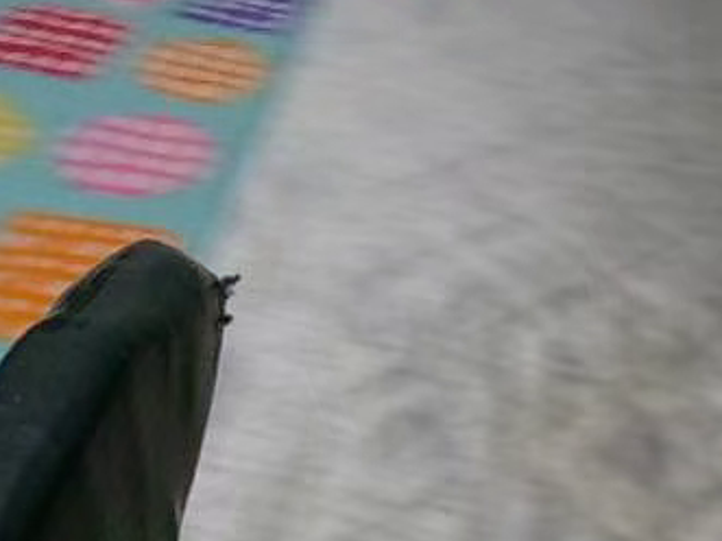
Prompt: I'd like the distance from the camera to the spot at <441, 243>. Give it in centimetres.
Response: 72 cm.

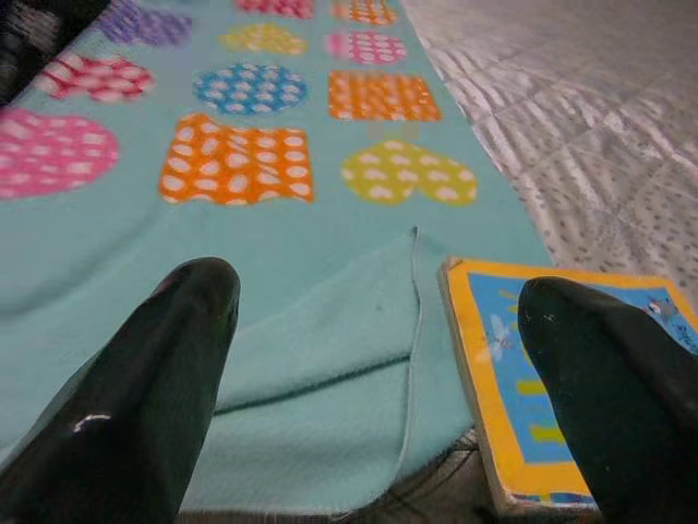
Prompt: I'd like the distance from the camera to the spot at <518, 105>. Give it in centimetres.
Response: 59 cm.

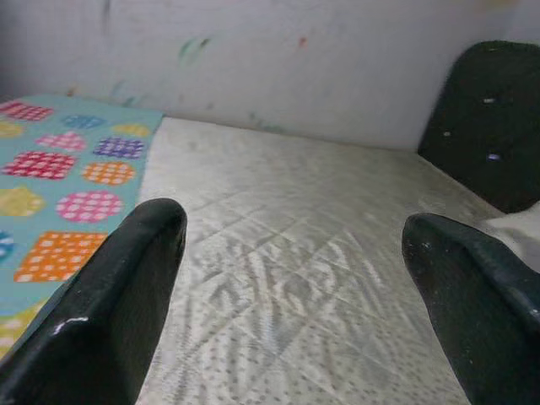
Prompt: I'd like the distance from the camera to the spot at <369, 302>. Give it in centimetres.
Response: 67 cm.

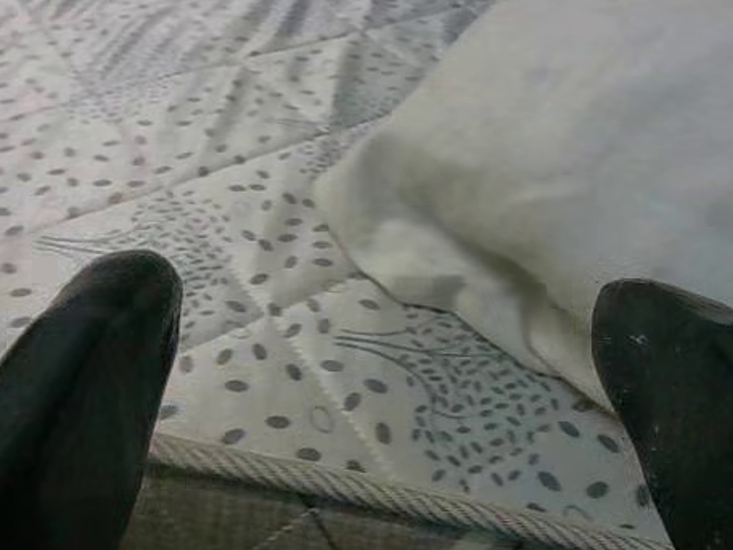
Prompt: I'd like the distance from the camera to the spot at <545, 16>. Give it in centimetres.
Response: 26 cm.

